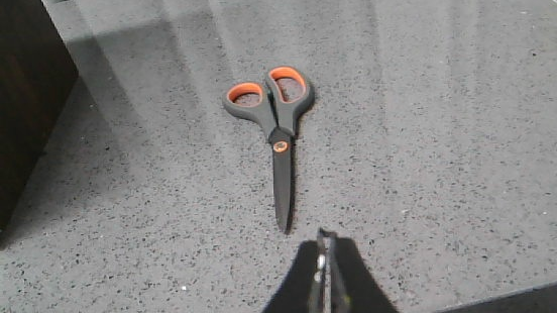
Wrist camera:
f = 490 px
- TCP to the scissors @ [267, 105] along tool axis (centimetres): 30
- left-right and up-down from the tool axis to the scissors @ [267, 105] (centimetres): left: 5 and down: 5
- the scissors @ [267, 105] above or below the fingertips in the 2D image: above
